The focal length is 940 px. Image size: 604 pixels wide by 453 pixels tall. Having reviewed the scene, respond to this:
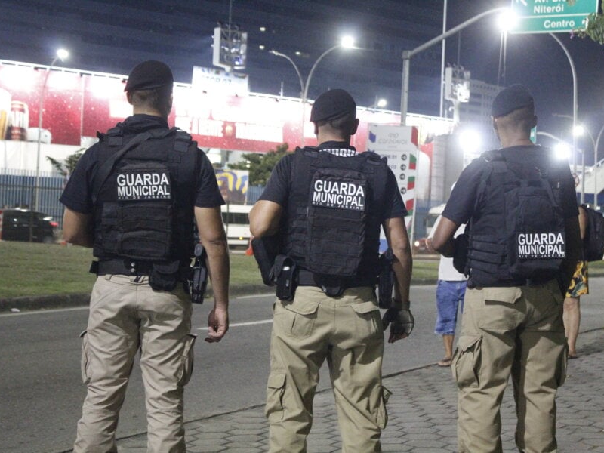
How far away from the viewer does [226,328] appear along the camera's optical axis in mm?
4183

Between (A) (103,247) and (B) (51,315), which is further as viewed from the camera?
(B) (51,315)

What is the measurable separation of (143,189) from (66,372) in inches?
178

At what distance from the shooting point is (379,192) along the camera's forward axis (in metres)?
4.13

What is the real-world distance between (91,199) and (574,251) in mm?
2311

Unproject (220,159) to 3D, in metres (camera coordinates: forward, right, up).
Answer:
(58.90, -5.11, 4.17)

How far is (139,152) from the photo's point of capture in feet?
13.4

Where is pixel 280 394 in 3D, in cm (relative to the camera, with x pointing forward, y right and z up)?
(396, -9, -71)

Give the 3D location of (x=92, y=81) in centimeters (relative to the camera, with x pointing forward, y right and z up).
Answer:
(5140, -1139, 790)

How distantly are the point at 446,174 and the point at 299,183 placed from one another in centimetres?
6083

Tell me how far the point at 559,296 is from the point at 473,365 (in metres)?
0.57

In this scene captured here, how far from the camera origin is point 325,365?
8.97 meters

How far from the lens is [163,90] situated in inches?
162

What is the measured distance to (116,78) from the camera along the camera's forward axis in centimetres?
5223

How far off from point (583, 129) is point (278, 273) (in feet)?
209

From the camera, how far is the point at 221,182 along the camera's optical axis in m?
43.8

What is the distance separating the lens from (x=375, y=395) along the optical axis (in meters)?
3.99

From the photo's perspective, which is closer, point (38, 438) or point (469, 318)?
point (469, 318)

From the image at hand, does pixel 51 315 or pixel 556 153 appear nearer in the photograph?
pixel 556 153

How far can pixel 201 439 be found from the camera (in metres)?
5.74

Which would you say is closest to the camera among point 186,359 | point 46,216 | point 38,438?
point 186,359

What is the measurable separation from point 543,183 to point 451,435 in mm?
2142

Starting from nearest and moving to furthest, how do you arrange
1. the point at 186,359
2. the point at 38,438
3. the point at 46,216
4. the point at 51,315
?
the point at 186,359, the point at 38,438, the point at 51,315, the point at 46,216
